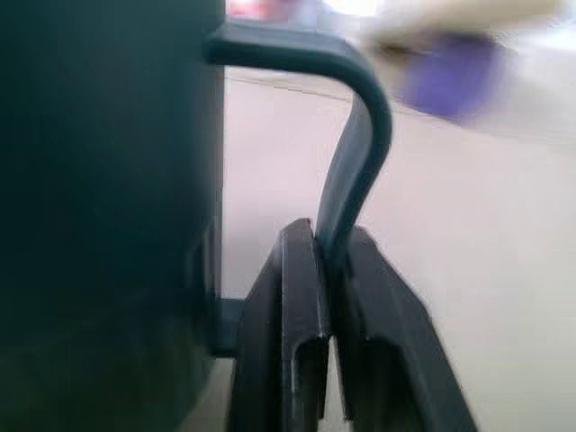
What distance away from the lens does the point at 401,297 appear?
0.208ft

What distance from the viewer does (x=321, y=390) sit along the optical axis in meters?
0.062

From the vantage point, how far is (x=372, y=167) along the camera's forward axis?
61mm

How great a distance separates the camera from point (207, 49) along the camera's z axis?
2.18 inches

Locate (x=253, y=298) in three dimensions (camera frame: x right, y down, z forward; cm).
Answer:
(-0.6, 1.5, 6.6)

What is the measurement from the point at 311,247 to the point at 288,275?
0.034 feet

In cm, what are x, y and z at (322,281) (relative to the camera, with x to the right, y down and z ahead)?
(0.7, 1.2, 6.6)

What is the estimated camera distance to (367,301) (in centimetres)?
6.2

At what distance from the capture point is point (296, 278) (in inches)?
2.56

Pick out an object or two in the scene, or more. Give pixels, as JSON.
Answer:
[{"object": "loop handle", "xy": [361, 152]}]

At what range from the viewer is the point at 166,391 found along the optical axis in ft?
0.249

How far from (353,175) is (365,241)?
17 mm

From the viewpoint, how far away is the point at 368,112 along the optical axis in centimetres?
5.8
